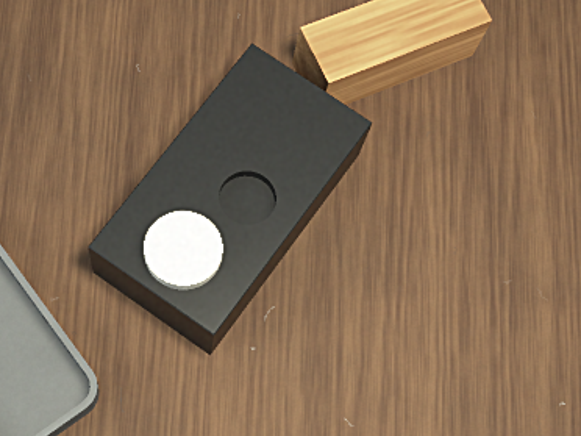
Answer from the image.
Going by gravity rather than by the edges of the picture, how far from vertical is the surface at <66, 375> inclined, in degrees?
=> 90°
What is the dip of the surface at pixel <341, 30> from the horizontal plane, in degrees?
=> 0°
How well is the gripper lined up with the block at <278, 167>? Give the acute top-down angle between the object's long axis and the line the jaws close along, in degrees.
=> 54°
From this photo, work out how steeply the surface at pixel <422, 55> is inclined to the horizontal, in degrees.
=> 89°
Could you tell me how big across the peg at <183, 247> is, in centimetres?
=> 3 cm
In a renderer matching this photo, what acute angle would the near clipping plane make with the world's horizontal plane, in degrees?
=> 22°
